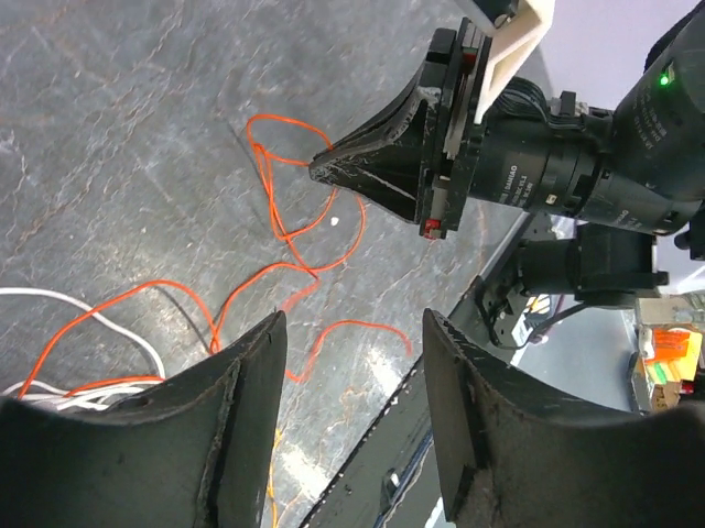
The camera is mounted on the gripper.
Is the spot at pixel 387,187 nearer to the point the photo was taken from than the spot at pixel 509,499? Reply YES or NO.
=> NO
For this image, determine the depth of the spot at pixel 568,403. Answer in a sentence.
=> I'd estimate 2.8 inches.
Which has the larger depth value, the spot at pixel 380,330 or the spot at pixel 41,19? Answer in a sentence.
=> My answer is the spot at pixel 380,330.
How far is the spot at pixel 255,482 from me, looking through this camera? Answer in a sentence.
=> It's roughly 4.1 inches from the lens.
Is distance camera to the spot at pixel 344,85 smaller than 20 inches? Reply YES or NO.
=> YES
